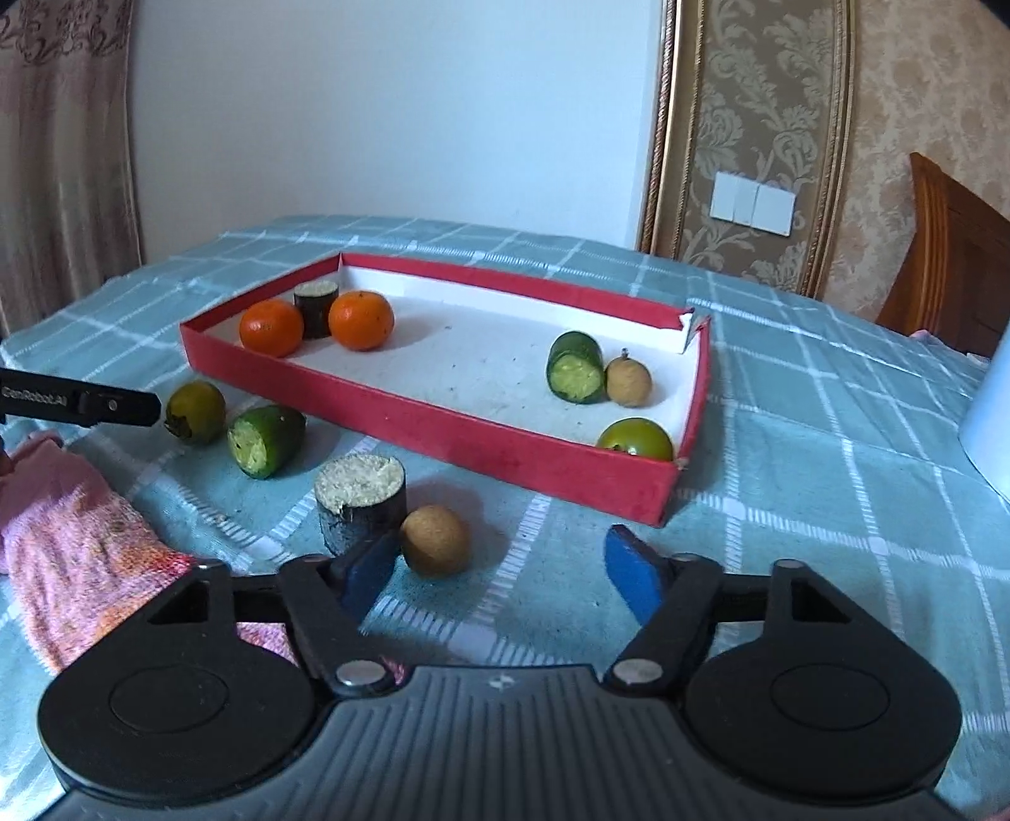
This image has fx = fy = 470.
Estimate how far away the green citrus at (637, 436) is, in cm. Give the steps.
Real size ~ 3.0 cm
Endpoints: (605, 429), (672, 444)
Apparent size = sqrt((672 - 605)**2 + (444 - 429)**2) = 69 px
Depth = focal length * real size / apparent size = 470 * 3.0 / 69 = 20.4 cm
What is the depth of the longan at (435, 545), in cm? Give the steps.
Real size ~ 2.5 cm
Endpoints: (435, 504), (435, 578)
Apparent size = 578 - 504 = 74 px
Depth = focal length * real size / apparent size = 470 * 2.5 / 74 = 15.9 cm
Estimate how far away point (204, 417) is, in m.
0.206
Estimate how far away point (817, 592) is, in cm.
7.2
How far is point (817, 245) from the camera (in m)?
0.738
